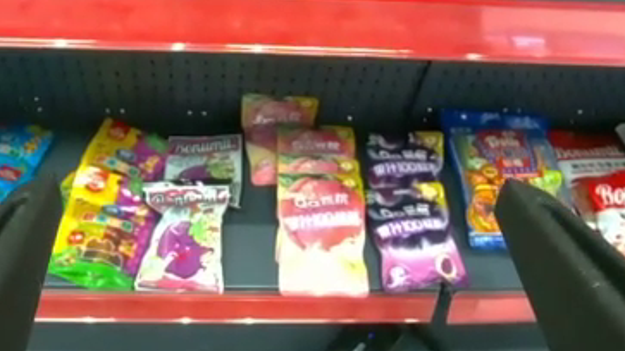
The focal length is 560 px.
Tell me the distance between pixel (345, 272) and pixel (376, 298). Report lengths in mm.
50 millimetres.
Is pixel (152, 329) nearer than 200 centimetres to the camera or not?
Yes.
